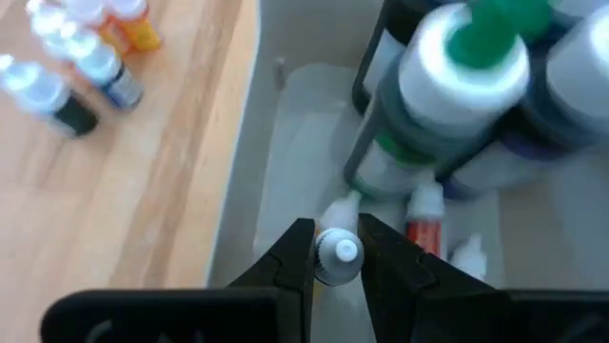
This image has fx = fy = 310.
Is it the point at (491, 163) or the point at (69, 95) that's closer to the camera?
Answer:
The point at (491, 163).
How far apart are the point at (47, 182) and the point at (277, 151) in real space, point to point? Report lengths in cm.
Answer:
11.9 centimetres or so.
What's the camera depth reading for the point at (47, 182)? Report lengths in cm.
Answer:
About 15.6 centimetres.
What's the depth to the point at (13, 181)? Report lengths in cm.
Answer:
It's 15.5 centimetres away.
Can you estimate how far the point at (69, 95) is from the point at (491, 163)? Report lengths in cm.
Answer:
Around 18.7 centimetres, point to point.
